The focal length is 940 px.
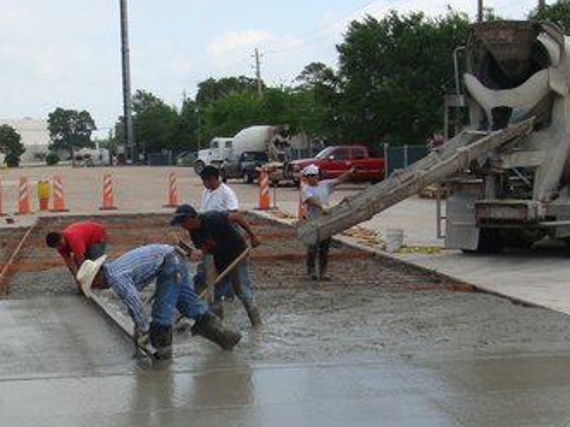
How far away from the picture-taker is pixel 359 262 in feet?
52.1

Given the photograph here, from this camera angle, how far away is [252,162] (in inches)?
1826

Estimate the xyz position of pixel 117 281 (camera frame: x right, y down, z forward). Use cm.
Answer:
(-141, 57, 782)

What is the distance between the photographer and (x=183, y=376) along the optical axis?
7733 mm

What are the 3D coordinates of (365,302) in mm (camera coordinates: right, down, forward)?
(983, 1086, 11540)

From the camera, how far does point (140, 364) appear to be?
8165 mm

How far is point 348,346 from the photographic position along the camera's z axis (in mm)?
8909

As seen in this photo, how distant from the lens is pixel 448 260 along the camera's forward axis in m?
15.7

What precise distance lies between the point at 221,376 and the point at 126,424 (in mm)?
1510

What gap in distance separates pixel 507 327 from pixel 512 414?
3303 mm

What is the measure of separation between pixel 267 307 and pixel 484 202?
5288 mm

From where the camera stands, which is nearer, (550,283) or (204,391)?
(204,391)

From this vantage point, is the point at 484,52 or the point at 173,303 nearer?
the point at 173,303

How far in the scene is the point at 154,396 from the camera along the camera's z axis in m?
7.05

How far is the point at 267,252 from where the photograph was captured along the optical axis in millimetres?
17269

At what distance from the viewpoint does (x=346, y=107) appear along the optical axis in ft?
143

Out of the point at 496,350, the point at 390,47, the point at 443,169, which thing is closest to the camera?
the point at 496,350

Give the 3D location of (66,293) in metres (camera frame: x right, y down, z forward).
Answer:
(-2.96, 1.08, 12.48)

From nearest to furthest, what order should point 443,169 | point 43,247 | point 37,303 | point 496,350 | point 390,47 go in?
point 496,350 < point 37,303 < point 443,169 < point 43,247 < point 390,47

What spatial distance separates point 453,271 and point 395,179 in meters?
1.64

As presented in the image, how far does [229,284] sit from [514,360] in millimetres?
3017

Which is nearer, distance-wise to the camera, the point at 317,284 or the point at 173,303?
the point at 173,303

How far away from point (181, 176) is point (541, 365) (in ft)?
180
